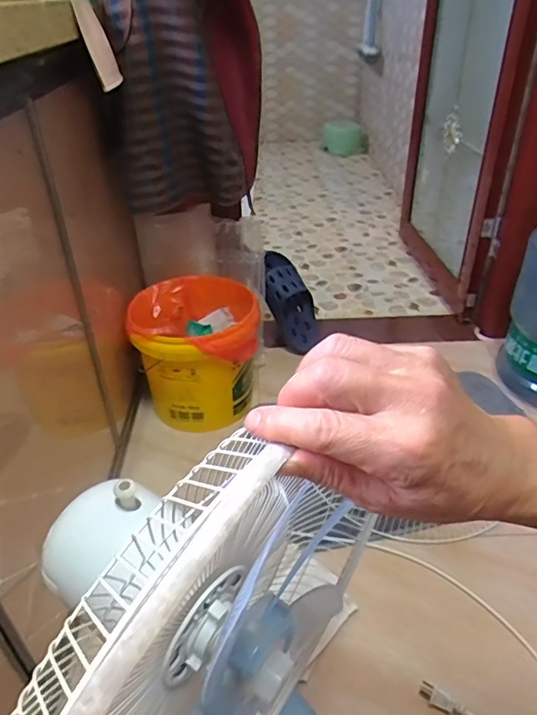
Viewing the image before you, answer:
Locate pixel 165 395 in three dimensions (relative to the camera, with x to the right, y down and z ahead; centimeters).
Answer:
(-21.5, 7.9, 109.8)

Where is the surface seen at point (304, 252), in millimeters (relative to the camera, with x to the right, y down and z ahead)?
(131, -382, 1918)

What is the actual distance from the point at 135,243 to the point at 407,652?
0.954m

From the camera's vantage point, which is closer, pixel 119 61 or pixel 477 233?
pixel 119 61

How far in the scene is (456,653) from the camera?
75.0 centimetres

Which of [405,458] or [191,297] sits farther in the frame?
[191,297]

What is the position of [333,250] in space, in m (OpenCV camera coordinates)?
(0.243, -0.400, 1.965)

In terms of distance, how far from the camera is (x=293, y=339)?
1.342 metres

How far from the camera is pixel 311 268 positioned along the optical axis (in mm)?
1813

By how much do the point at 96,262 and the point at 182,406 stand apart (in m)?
0.341

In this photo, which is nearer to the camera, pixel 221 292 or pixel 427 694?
pixel 427 694

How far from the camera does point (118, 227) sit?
1097mm

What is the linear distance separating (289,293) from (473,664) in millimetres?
850

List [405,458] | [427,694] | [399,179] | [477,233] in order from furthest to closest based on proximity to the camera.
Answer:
[399,179] > [477,233] > [427,694] > [405,458]

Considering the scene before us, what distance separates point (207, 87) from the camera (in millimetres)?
917

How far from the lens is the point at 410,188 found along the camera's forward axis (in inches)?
78.24

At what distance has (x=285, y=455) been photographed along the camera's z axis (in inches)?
9.91

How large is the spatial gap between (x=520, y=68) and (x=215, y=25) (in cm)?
73.5

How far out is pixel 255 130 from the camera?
1057 millimetres

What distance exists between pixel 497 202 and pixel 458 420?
1194 mm

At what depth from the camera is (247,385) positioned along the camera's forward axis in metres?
1.151

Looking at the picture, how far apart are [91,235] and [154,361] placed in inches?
10.76

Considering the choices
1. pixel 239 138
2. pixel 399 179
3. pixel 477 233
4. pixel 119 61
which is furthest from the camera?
pixel 399 179
